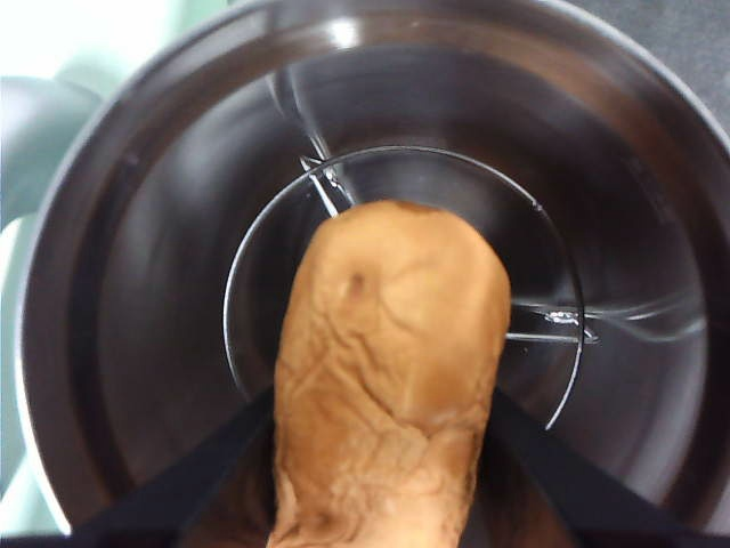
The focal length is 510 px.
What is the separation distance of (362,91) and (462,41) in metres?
0.025

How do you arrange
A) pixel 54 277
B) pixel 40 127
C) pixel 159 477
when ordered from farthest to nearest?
pixel 40 127 → pixel 54 277 → pixel 159 477

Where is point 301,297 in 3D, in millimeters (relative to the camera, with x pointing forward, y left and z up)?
(97, 14, -5)

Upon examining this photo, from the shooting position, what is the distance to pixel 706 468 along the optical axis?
115 millimetres

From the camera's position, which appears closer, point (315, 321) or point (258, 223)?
point (315, 321)

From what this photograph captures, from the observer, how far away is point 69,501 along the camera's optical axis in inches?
4.05

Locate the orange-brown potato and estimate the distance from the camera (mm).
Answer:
[388, 376], 89 mm

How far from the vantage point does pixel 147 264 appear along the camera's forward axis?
0.119 m

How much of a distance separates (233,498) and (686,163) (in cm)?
11.5

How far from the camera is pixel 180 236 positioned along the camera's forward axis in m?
0.124

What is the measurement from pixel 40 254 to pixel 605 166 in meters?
0.121

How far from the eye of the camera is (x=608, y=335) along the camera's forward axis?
0.428 ft

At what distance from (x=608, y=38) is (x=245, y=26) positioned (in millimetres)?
78

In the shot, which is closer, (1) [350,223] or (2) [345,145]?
(1) [350,223]

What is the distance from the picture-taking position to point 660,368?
0.400ft

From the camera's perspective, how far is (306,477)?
9.2 cm

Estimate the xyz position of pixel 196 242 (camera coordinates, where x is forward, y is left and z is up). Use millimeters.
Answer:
(129, 44, 7)

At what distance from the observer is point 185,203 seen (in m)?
0.121
